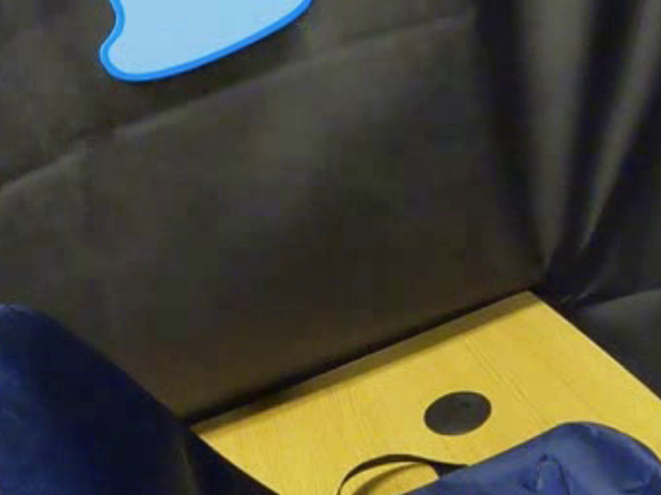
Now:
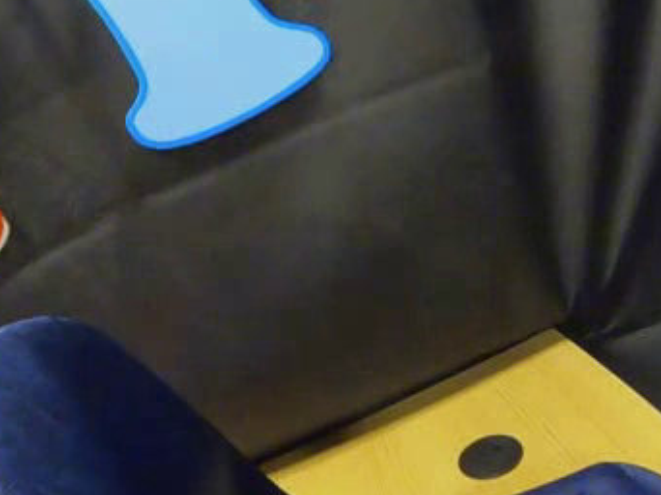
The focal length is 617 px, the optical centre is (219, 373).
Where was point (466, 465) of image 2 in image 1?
[432, 420]
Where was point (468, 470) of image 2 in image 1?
[434, 426]
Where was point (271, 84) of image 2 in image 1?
[250, 22]
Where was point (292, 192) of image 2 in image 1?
[264, 132]
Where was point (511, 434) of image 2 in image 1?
[479, 390]
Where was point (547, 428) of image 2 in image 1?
[517, 386]
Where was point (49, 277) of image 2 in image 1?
[12, 206]
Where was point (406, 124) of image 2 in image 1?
[385, 72]
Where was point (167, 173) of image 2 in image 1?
[138, 105]
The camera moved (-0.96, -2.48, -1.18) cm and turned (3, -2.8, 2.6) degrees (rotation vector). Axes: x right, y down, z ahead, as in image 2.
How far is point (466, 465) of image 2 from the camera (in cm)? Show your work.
Same point in image 1: (432, 420)
Lens distortion: too large to triangulate
Estimated depth ≈ 44.7 cm
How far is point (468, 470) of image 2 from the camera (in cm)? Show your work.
Same point in image 1: (434, 426)
Lens distortion: too large to triangulate
Estimated depth ≈ 44.1 cm
